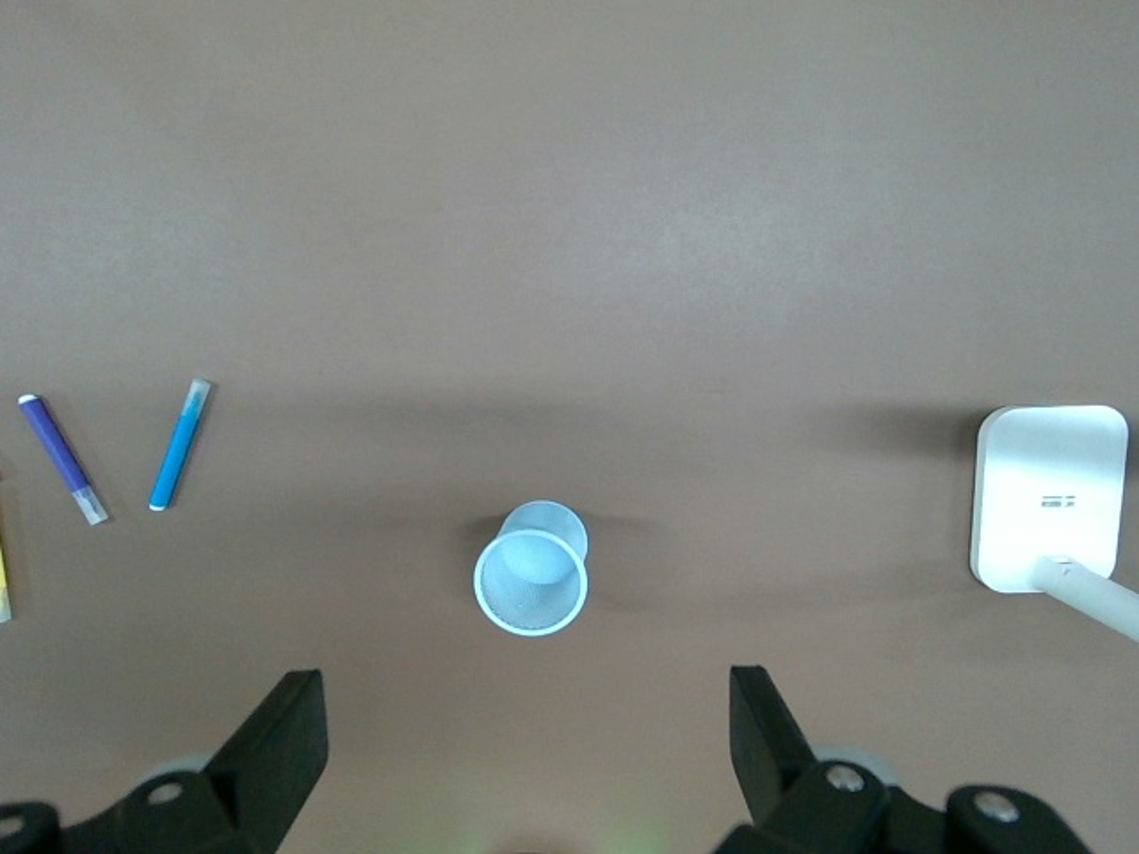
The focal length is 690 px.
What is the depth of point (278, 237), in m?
0.600
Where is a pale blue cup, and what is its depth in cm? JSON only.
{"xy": [531, 582], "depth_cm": 62.9}
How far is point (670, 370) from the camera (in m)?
0.606
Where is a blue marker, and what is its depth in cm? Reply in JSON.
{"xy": [32, 408], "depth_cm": 62.6}
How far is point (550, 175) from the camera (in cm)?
58.1
